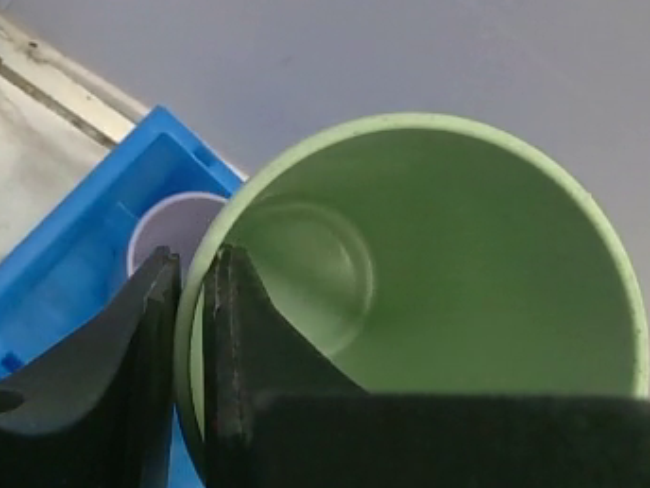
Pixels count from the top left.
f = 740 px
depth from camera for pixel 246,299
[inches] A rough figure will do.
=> 4 in.
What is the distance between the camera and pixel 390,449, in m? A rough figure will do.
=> 0.03 m.
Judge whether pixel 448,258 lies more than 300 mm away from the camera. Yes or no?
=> No.
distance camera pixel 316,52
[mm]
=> 380 mm.
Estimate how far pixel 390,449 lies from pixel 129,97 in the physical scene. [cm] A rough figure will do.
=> 49 cm.
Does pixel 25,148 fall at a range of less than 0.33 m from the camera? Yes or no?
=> No.
